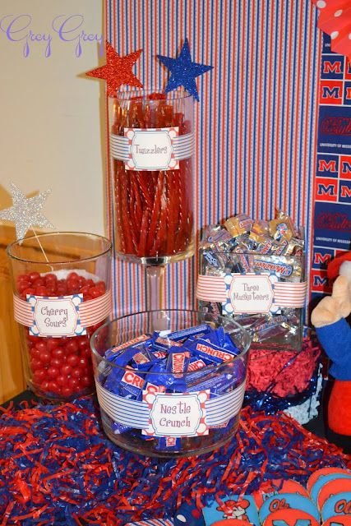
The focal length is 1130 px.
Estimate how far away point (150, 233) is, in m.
1.922
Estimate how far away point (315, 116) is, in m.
1.998
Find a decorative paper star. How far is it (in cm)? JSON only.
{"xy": [183, 71], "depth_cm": 203.3}
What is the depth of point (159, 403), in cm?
169.4
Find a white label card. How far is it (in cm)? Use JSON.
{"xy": [177, 413], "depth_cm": 169.4}
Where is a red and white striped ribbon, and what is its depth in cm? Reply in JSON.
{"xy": [279, 289], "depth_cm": 189.4}
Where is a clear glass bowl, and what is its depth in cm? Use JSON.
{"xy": [166, 392], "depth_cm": 170.0}
